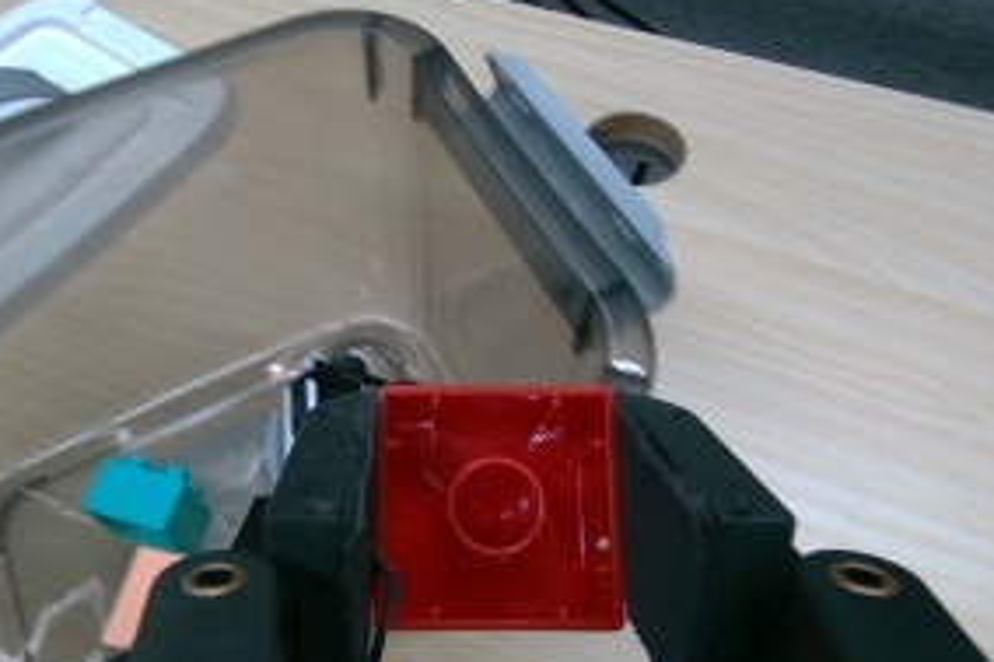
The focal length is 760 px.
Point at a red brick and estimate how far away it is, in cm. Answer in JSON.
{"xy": [495, 509], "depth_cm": 9.5}
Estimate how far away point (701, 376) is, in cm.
30.7
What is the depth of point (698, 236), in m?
0.34
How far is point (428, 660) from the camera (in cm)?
26.1
